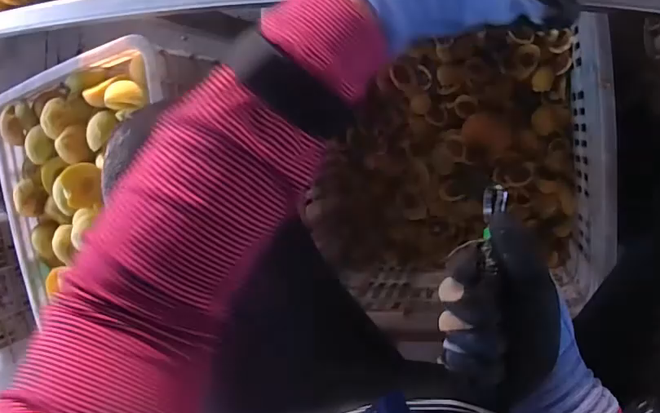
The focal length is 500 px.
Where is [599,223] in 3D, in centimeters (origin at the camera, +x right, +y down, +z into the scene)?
(27.3, 2.2, 45.6)

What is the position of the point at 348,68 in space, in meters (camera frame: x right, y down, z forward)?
(0.008, -0.062, 0.220)

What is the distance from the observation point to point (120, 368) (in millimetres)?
200

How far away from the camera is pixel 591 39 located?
0.43 m

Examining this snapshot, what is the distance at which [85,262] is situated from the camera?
0.731 ft

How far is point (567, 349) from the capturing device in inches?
11.20

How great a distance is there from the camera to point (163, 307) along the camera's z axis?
0.740ft

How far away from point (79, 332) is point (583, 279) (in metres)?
0.52

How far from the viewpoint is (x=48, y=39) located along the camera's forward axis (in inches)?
36.76

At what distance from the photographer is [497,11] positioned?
247 mm

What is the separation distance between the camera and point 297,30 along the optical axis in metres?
0.22

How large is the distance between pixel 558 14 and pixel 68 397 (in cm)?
31.6

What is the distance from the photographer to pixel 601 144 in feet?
1.43

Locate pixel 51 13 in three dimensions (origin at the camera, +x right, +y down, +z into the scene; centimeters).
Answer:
(-25.4, -16.7, 37.6)
